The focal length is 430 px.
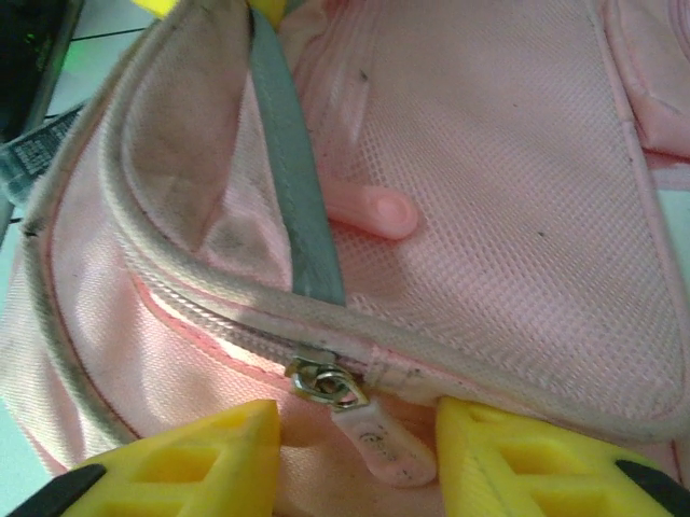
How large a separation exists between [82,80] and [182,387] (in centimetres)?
35.7

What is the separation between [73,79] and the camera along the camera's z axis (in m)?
0.351

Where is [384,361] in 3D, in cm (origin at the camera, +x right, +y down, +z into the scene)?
(0.8, 1.9, 8.1)

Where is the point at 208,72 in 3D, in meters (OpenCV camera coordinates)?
(-0.036, -0.050, 0.111)

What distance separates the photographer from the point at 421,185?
12.2 centimetres

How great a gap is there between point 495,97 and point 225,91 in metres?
0.094

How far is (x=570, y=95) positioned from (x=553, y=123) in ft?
0.059

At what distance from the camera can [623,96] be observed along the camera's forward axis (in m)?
0.153

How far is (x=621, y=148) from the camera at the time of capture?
0.464 ft

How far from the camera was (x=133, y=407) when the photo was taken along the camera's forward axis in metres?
0.099

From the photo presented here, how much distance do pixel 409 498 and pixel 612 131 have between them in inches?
5.29

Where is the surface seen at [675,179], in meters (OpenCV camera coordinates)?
(0.114, -0.029, 0.145)

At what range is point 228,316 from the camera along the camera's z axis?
0.083 metres

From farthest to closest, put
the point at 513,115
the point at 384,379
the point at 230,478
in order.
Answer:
the point at 513,115
the point at 384,379
the point at 230,478

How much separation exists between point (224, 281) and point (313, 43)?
0.102m

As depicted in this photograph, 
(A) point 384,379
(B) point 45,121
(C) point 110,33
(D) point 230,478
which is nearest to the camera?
(D) point 230,478

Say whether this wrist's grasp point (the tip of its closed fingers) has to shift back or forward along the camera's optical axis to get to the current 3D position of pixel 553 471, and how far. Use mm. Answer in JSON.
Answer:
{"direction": "back", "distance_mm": 23}

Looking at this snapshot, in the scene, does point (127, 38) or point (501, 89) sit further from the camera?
point (127, 38)

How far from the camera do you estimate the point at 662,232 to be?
12.3 centimetres

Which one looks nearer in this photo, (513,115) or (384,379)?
(384,379)

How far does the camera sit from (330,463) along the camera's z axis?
0.097 meters

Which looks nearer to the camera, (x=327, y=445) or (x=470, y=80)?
(x=327, y=445)

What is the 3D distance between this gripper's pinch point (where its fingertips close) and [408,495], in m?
0.023

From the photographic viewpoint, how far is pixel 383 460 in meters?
0.090

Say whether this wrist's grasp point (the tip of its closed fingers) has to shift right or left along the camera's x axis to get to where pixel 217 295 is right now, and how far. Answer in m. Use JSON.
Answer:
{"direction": "left", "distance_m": 0.027}

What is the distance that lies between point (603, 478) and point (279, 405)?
6.3cm

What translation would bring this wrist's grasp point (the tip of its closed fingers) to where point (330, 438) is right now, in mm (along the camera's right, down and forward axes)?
(-5, 6, 4)
